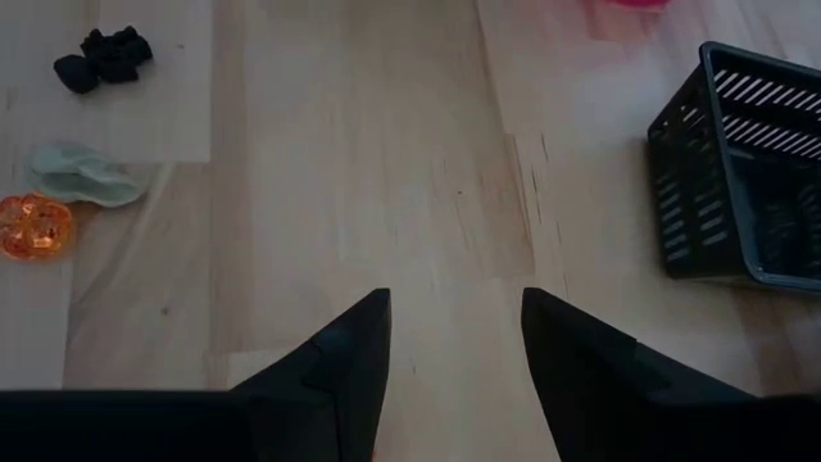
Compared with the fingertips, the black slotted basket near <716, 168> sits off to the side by 12 cm right.
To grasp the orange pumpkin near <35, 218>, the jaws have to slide left.
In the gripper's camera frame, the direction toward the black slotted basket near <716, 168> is up.
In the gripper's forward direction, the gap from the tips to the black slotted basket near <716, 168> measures 8 cm.
